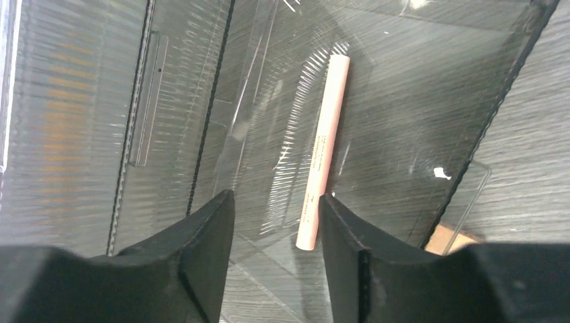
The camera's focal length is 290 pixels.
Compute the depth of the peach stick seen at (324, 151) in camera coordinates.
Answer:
It's 18.9 cm away.
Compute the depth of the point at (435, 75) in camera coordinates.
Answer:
It's 16.8 cm away.
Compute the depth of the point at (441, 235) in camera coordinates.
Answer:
It's 16.2 cm away.
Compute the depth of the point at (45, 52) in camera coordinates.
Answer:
It's 11.0 cm away.
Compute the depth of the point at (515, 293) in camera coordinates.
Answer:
It's 3.1 cm away.
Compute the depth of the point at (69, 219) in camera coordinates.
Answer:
It's 13.7 cm away.
